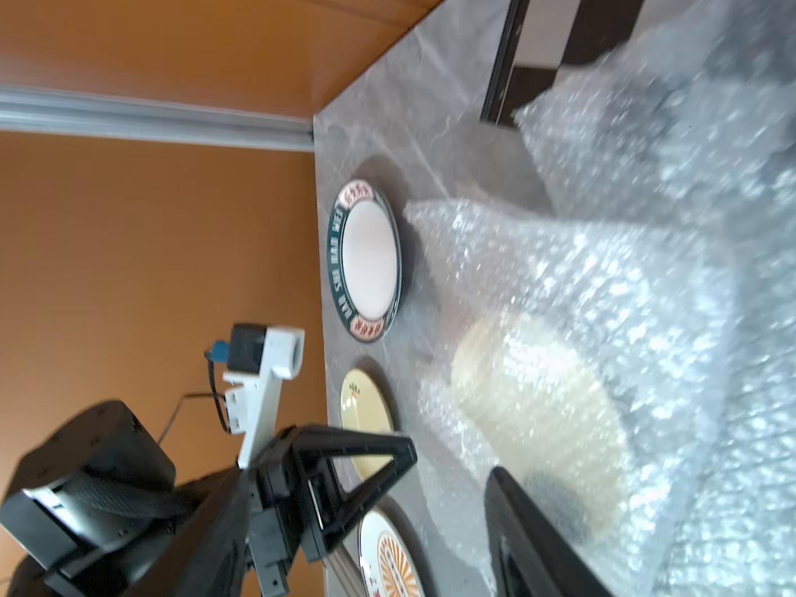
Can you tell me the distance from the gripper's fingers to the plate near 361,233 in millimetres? Approx. 438 mm.
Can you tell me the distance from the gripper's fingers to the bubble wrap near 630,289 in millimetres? Approx. 206 mm.
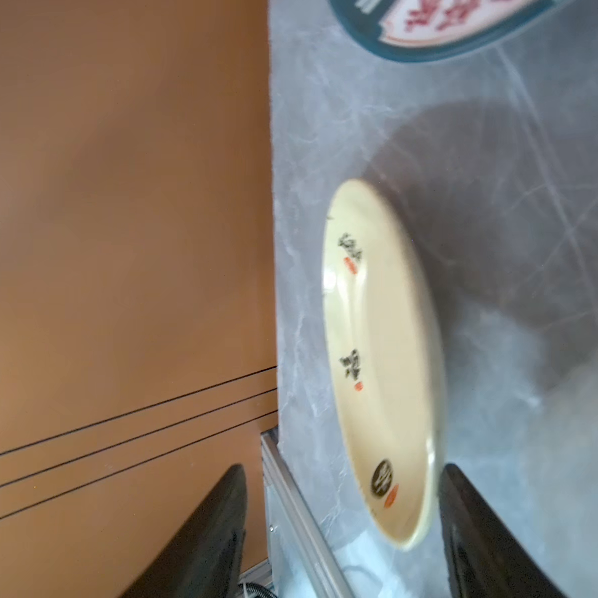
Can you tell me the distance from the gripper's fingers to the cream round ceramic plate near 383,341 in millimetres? Approx. 98 mm.
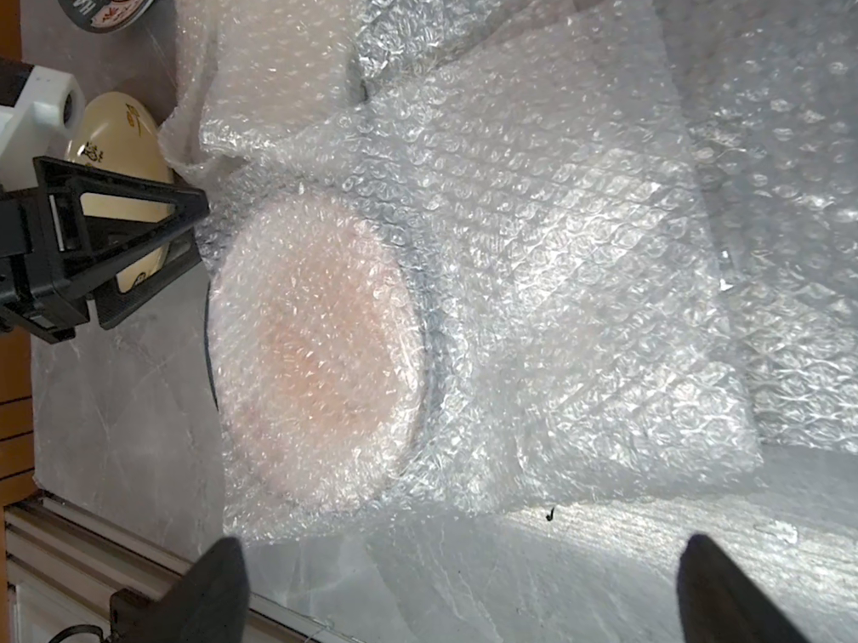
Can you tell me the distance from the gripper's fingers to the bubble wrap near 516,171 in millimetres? Approx. 206 mm.
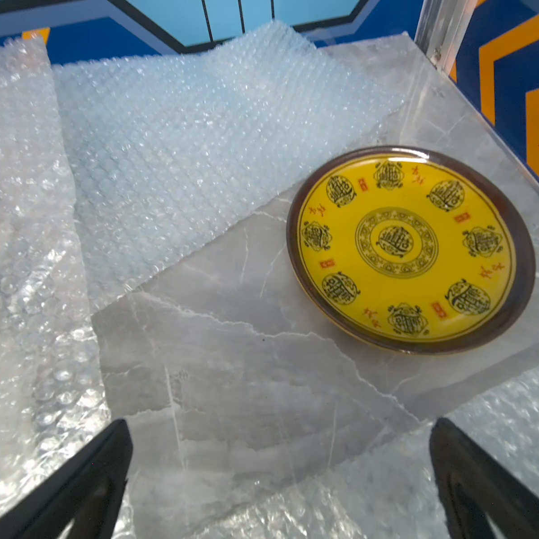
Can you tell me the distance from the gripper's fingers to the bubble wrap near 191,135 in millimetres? Approx. 225 mm.
